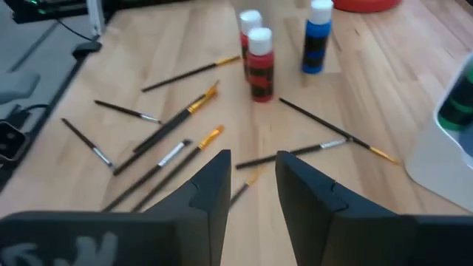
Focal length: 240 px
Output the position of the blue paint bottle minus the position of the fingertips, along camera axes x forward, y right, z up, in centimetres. (20.1, 9.8, 15.6)
